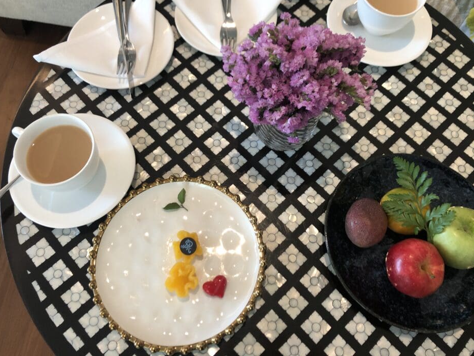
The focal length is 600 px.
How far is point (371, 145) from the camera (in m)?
0.86
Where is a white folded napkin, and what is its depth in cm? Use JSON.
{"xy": [213, 7], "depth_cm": 90.5}
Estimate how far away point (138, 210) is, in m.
0.79
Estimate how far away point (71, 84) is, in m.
0.88
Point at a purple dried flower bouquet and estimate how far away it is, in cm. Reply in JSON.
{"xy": [296, 74], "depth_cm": 66.8}
